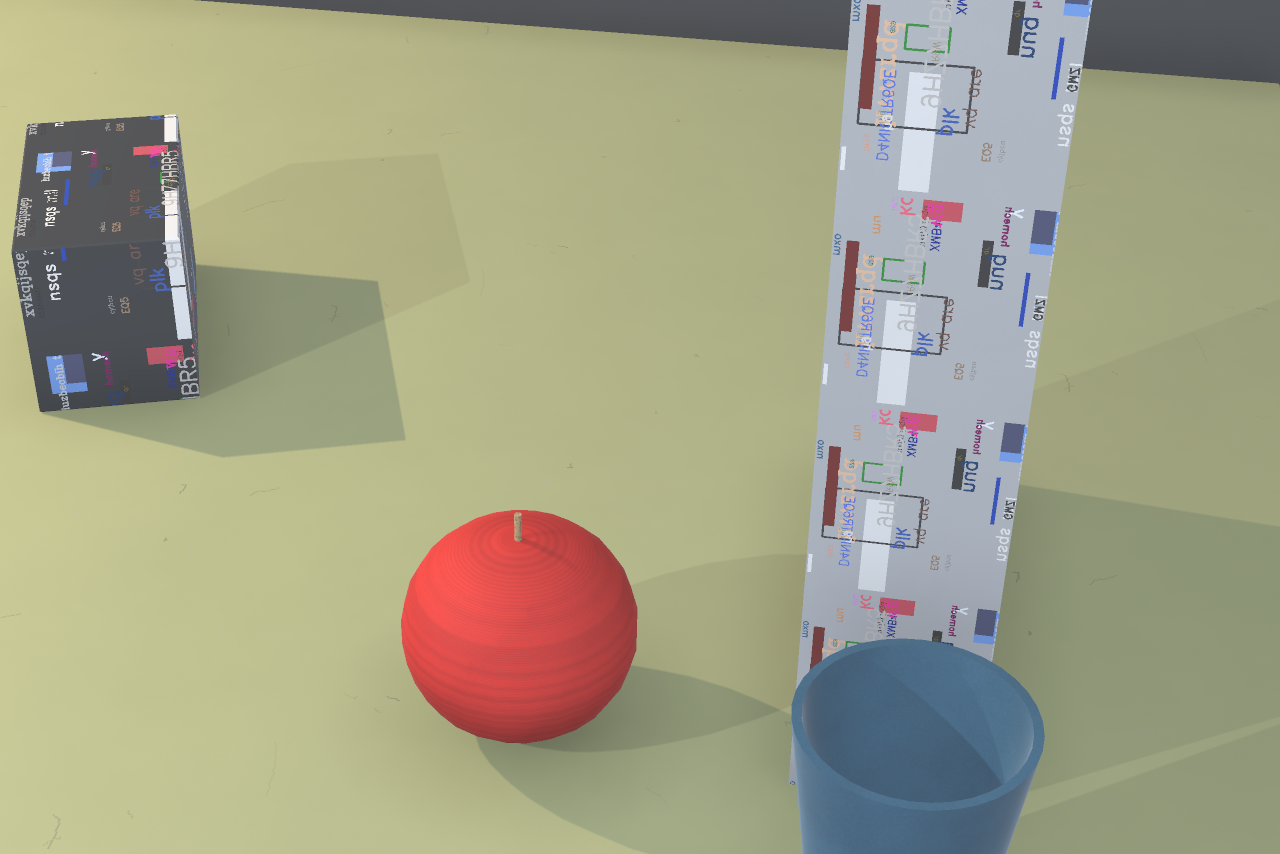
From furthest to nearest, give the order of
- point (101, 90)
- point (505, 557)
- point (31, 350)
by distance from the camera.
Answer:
point (101, 90) → point (31, 350) → point (505, 557)

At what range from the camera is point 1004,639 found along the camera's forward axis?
746mm

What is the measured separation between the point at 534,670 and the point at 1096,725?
204 millimetres

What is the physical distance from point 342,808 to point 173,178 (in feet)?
1.064

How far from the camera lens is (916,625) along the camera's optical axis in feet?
2.079

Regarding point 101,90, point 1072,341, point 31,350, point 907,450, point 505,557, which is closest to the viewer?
point 907,450

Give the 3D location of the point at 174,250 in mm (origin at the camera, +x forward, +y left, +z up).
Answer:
(828, 191, 72)

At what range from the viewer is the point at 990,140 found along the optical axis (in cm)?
53.9

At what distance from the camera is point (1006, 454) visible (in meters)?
0.593

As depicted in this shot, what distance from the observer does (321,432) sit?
85.0 cm

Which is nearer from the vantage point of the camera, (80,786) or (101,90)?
(80,786)

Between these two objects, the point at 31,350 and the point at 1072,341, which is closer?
the point at 31,350

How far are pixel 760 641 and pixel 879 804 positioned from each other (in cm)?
19.4

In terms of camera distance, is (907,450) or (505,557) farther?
(505,557)

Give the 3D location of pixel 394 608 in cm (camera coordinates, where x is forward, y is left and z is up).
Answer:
(75.5, 9.2, -6.8)

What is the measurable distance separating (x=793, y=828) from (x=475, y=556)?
0.452ft

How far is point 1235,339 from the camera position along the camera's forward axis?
926 millimetres

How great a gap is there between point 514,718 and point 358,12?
67.4cm

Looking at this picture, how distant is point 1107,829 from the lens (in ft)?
2.186

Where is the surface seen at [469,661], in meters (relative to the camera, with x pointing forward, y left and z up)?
(0.653, 0.055, -0.076)

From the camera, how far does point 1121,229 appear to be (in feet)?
3.320

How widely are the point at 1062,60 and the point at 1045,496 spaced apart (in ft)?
1.074

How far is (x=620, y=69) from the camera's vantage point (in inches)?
45.73
